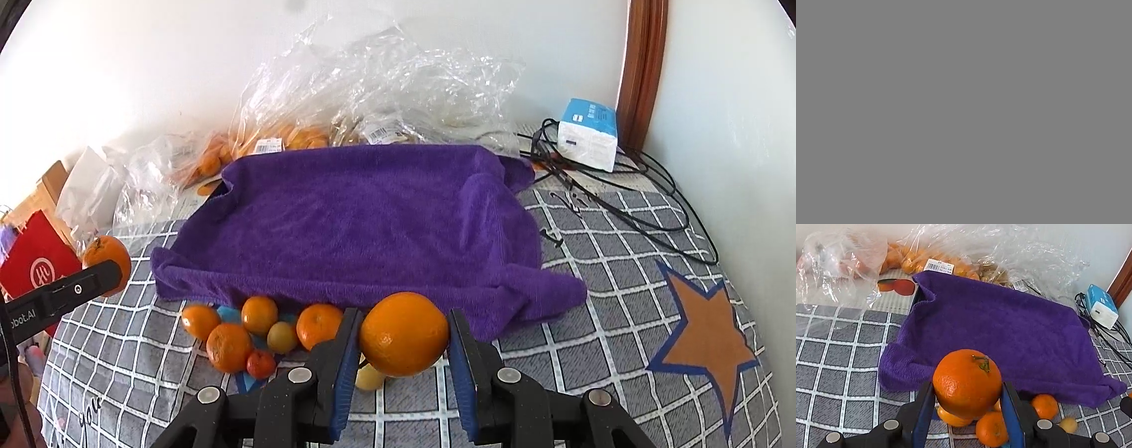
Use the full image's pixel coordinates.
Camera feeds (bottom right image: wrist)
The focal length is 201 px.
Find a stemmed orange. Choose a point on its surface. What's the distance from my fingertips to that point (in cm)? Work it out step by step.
Where the fingertips would meet: at (967, 388), depth ≈ 13.1 cm
Stemmed orange: at (967, 383), depth ≈ 10.4 cm
Ahead = object depth − fingertip depth = 10.4 − 13.1 = -2.7 cm
Right of the fingertips ≈ 0.0 cm
Down from the fingertips ≈ -1.0 cm
Total distance = √(ahead² + right² + down²) = √((-2.7)² + 0.0² + (-1.0)²) = 2.9 cm
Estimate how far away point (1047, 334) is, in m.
0.37
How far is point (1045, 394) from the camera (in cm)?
24.5
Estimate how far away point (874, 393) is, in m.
0.20
